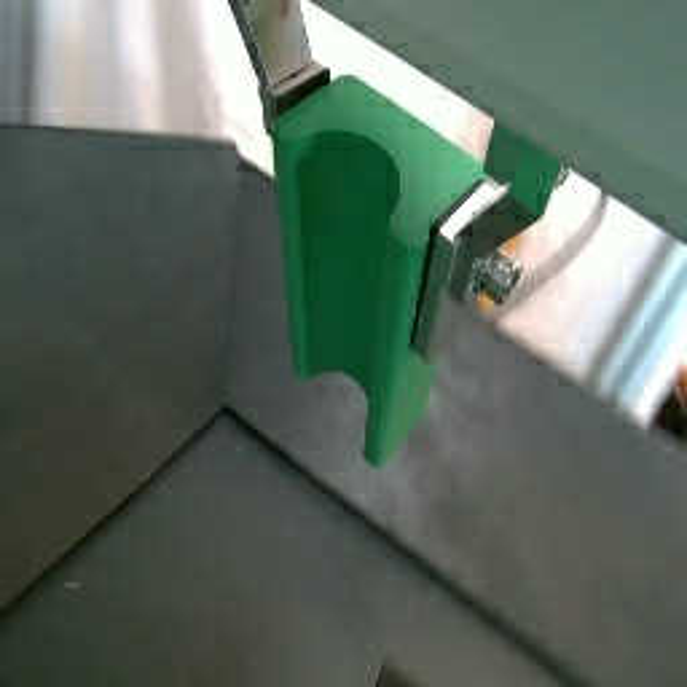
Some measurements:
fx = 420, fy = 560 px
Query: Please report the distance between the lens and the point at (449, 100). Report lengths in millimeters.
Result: It's roughly 492 millimeters from the lens.
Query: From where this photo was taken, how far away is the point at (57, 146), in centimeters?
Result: The camera is 30.2 centimeters from the point at (57, 146).
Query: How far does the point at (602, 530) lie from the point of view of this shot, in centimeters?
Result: It's roughly 40.1 centimeters from the lens.
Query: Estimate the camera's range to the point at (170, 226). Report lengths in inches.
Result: That's 15.3 inches.
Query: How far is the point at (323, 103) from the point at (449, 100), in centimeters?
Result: 41.1 centimeters or so.
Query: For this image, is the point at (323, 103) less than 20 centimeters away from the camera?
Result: Yep.
